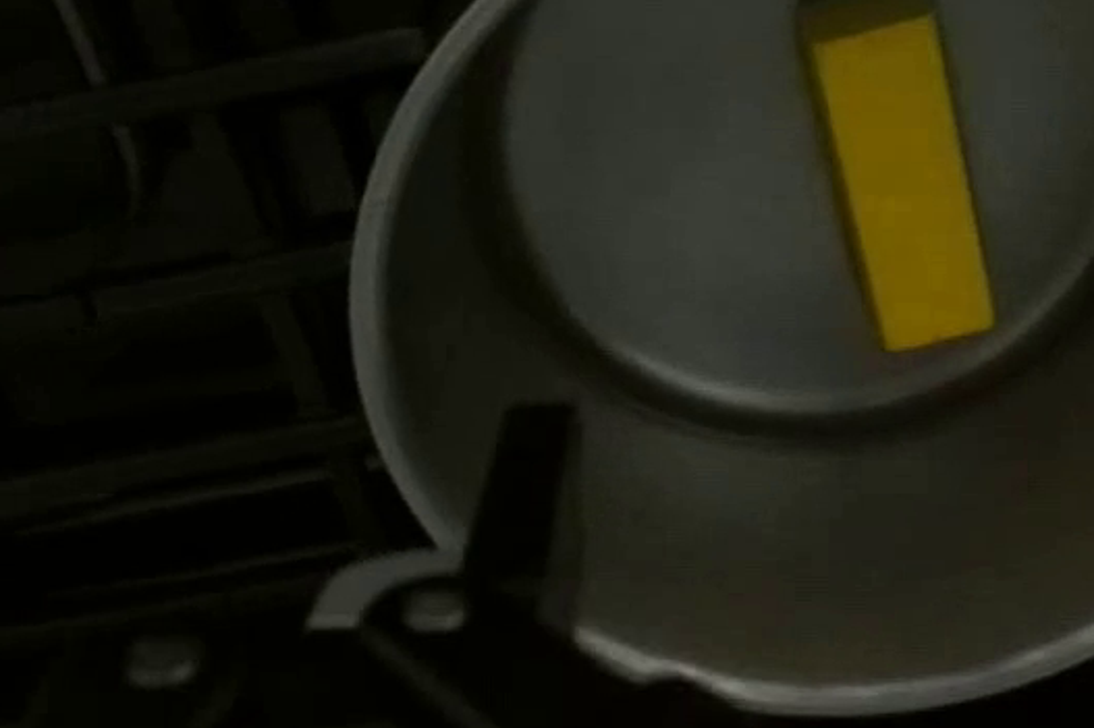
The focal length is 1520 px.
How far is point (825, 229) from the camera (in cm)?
37.6
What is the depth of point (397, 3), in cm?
36.5
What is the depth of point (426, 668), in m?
0.11
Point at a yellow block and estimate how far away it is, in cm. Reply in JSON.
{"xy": [904, 169], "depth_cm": 33.6}
